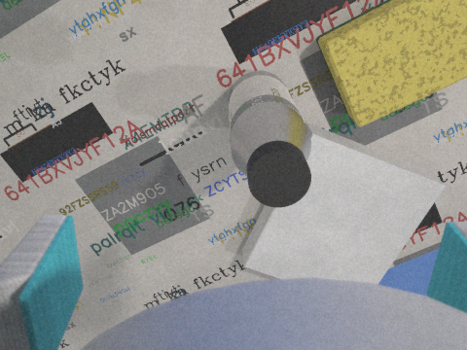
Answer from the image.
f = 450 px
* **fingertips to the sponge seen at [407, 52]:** 0.234 m.
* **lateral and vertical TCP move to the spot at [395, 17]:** Right by 0.100 m; up by 0.031 m.
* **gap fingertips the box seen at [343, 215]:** 0.254 m.
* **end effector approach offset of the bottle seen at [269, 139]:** 0.119 m.
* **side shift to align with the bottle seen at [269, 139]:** Right by 0.015 m.
